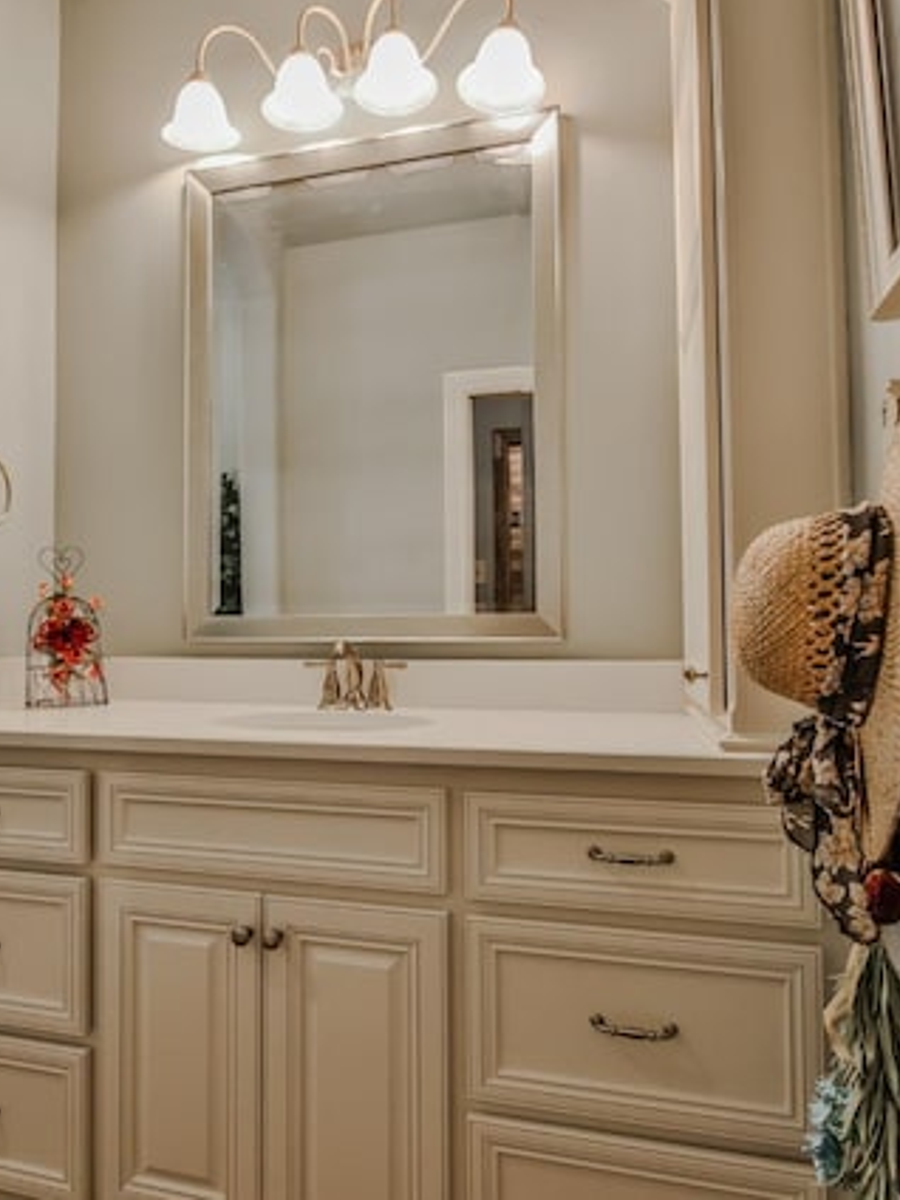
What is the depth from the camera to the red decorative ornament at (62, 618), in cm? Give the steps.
Opposite edges: (67, 547), (67, 707)
Physical span parallel to the image plane ≈ 34.4 cm
Span in pixels = 707 - 547 = 160 px
Focal length ≈ 920 px
Distance = focal length * physical span / span in pixels = 920 * 34.4 / 160 = 197.8 cm
